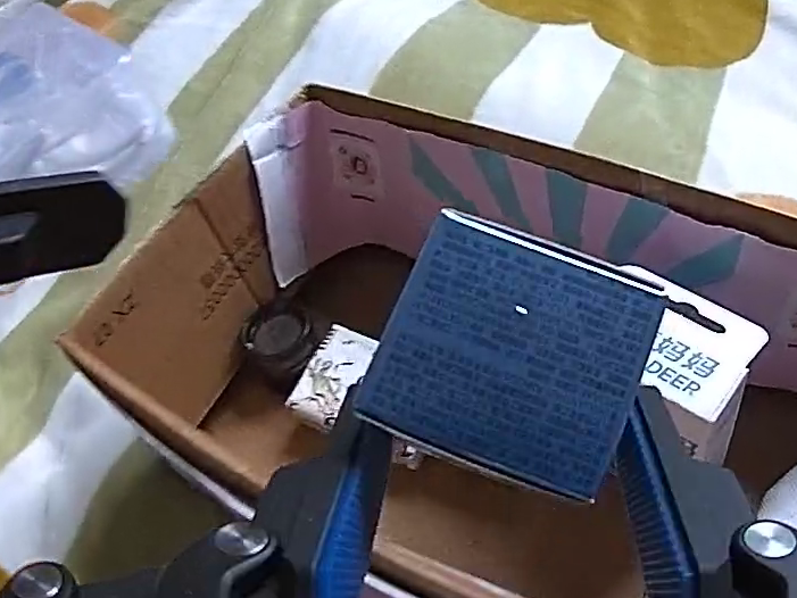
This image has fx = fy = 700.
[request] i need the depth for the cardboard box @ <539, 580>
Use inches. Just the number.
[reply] 10.0
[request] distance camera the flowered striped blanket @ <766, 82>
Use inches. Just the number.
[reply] 17.9
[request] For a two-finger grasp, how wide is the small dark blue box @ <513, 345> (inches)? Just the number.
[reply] 1.4
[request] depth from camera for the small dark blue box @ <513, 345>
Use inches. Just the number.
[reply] 3.8
